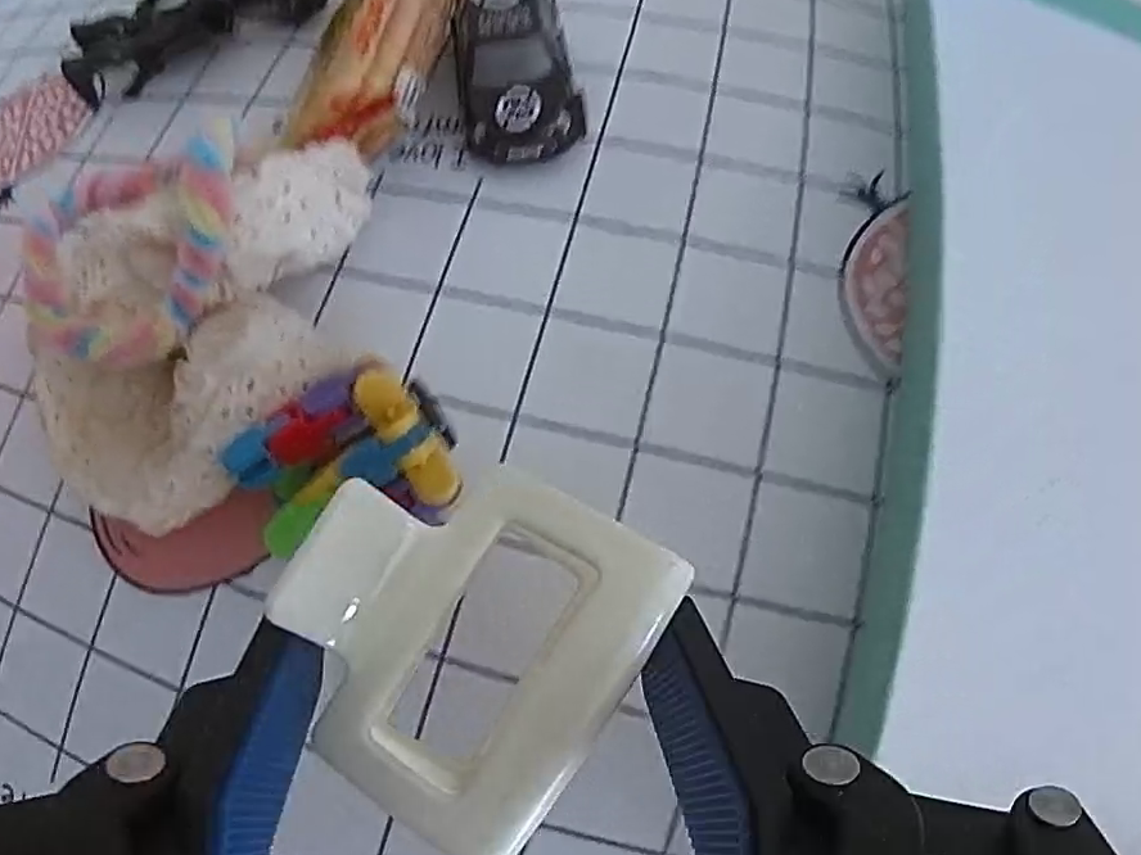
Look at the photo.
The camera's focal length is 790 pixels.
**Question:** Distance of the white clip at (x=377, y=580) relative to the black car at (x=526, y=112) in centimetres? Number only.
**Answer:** 14.0

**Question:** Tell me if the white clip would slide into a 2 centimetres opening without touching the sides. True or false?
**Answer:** False.

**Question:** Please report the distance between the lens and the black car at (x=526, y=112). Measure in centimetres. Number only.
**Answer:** 20.0

